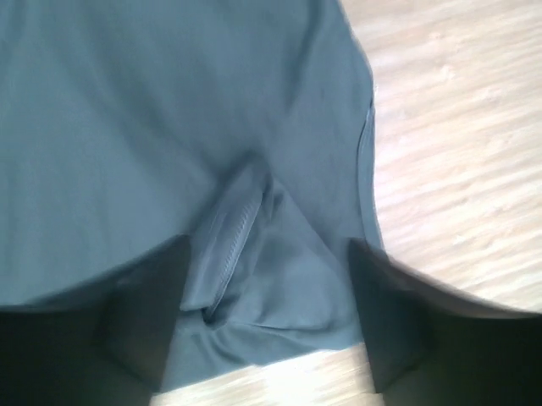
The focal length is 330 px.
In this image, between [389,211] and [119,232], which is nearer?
[119,232]

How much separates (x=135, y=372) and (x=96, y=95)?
175 mm

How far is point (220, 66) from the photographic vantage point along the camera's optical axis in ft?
0.686

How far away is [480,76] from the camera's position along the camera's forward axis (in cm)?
23.9

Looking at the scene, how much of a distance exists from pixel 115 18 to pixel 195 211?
0.423 feet

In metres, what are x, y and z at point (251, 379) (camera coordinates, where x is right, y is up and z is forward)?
(-0.019, -0.162, 0.301)

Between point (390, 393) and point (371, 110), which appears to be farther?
point (371, 110)

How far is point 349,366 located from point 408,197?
0.567 ft

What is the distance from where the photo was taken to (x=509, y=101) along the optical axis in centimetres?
24.9

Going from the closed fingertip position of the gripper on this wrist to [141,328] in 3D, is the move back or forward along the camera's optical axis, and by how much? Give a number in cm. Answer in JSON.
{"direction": "back", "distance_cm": 5.4}

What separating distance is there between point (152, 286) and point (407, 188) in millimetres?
216

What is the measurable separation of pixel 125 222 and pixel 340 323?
0.649 ft

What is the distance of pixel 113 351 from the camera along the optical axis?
7.9 centimetres

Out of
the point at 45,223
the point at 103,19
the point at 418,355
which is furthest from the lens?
the point at 45,223

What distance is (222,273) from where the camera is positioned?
0.851 feet

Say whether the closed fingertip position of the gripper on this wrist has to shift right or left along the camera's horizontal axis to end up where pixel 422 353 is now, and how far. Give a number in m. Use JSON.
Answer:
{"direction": "right", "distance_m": 0.037}

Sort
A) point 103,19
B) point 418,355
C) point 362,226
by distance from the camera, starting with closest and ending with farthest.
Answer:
point 418,355, point 103,19, point 362,226

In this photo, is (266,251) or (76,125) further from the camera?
(266,251)

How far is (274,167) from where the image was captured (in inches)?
9.33

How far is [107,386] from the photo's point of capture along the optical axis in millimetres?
78

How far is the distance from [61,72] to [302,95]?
0.149m

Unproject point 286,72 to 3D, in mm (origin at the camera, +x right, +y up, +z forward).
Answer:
(9, 85, 216)

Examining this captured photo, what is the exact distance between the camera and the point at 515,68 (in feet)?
0.793

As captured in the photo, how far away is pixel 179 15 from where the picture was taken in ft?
0.642

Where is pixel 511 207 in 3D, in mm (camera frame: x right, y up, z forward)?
(206, -4, 283)

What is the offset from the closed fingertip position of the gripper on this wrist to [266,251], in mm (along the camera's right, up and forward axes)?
(-2, -20, 109)

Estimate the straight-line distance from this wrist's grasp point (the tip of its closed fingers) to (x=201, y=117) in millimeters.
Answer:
110
